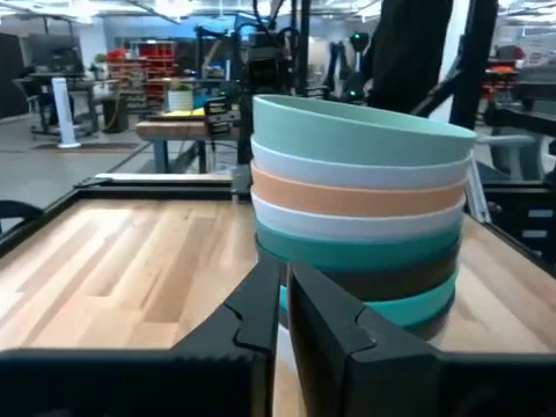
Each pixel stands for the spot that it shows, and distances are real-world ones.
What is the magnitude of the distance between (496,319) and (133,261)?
44.2 cm

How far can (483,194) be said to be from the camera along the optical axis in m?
0.690

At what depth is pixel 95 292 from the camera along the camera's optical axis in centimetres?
42.8

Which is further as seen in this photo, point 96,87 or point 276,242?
point 96,87

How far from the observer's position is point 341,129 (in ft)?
0.667

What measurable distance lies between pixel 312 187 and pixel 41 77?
5967 mm

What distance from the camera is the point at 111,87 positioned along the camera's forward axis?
5216mm

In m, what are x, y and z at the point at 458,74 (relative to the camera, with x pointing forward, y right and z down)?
(0.676, 0.314, -0.234)

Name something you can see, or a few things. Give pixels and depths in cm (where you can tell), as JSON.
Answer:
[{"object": "peach bowl", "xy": [356, 194], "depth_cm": 21.3}, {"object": "mint green bowl", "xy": [361, 122]}]

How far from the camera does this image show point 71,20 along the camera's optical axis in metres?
4.885

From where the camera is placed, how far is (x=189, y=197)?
0.748m

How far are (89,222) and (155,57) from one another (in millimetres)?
5095

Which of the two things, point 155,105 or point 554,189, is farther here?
point 155,105

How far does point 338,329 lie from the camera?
6.6 centimetres

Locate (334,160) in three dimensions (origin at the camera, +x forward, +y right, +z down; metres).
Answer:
(0.211, 0.031, -0.027)

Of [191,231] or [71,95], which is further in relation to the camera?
[71,95]

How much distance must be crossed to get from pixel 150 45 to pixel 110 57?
0.578 metres

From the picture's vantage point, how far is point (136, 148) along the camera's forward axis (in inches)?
192.37
